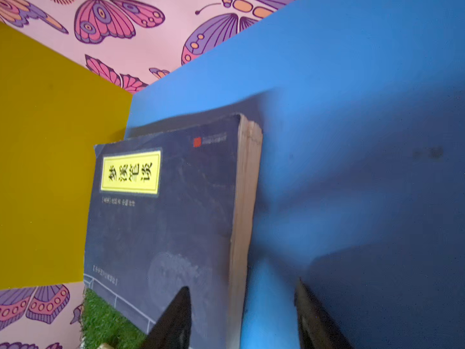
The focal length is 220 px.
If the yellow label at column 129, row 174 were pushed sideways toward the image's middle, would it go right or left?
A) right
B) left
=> A) right
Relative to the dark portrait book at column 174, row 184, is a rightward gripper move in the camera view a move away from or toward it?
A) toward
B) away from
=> B) away from
